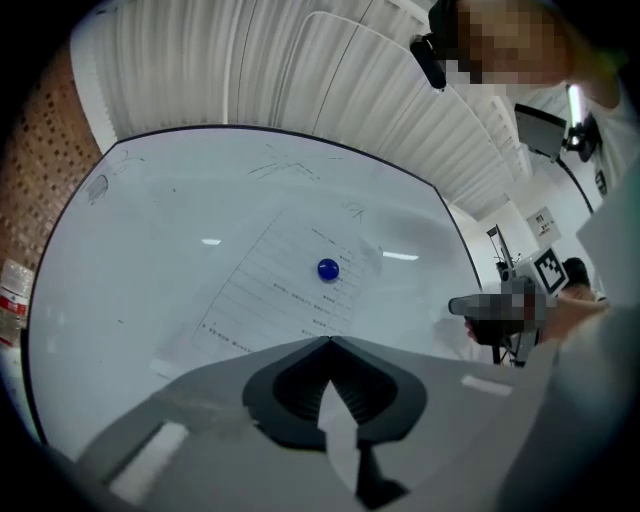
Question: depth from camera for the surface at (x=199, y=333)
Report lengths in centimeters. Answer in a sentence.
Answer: In this image, the depth of the surface at (x=199, y=333) is roughly 11.6 centimeters.

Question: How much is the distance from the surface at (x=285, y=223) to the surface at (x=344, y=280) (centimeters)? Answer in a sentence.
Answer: The distance of the surface at (x=285, y=223) from the surface at (x=344, y=280) is about 11.3 centimeters.

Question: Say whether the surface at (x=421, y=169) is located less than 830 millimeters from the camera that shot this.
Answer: No

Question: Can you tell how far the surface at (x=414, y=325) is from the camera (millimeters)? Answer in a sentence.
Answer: The surface at (x=414, y=325) has a depth from the camera of 200 millimeters.

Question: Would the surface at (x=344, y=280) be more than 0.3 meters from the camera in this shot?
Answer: No

